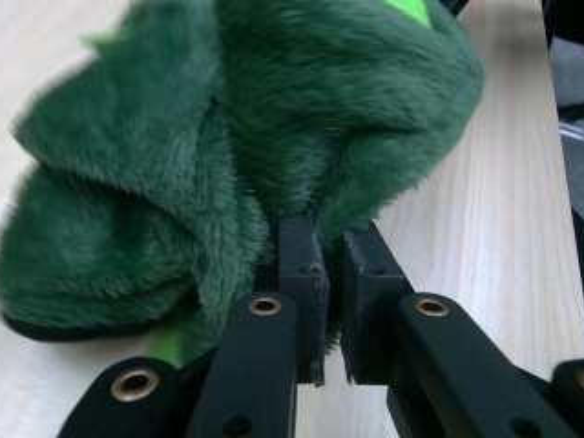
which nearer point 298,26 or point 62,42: point 298,26
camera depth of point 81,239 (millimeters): 95
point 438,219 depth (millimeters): 176
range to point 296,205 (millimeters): 100
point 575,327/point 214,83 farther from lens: point 575,327
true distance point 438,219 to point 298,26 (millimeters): 118
